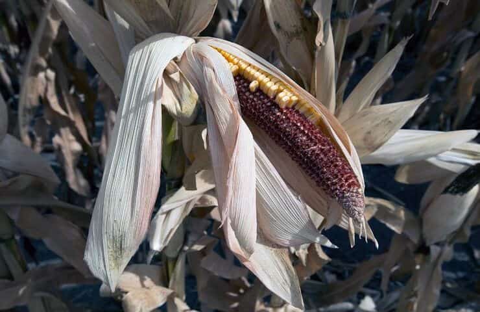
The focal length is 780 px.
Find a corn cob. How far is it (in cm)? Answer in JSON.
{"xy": [296, 132], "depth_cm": 63.7}
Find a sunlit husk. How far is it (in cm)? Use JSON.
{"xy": [132, 160], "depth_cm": 62.0}
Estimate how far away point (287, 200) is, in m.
0.654
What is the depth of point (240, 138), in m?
0.608
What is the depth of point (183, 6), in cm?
66.5
